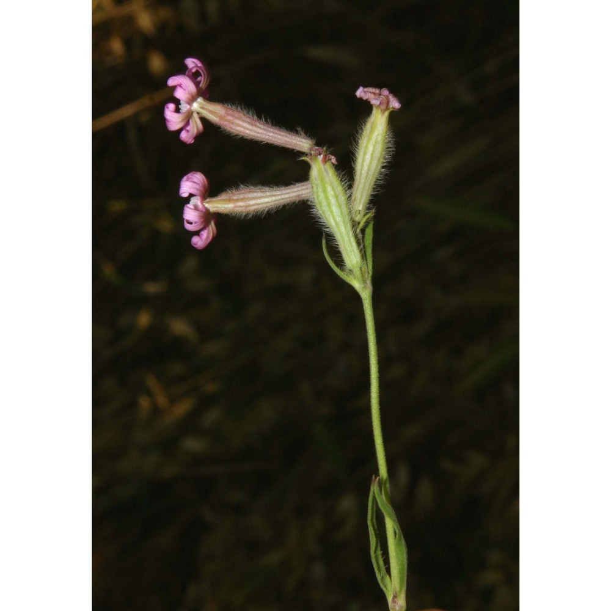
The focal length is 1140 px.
the narrow leaf at pixel (377, 542) distance from lens:
12.7 cm
depth reading for the flowering plant stem at pixel (376, 412):
12.6 cm
depth reading for the green calyx at pixel (336, 213):
12.7 cm
depth reading for the spot at pixel (325, 201):
12.6 cm
measured depth of the pink flower at pixel (187, 98):
13.2 cm
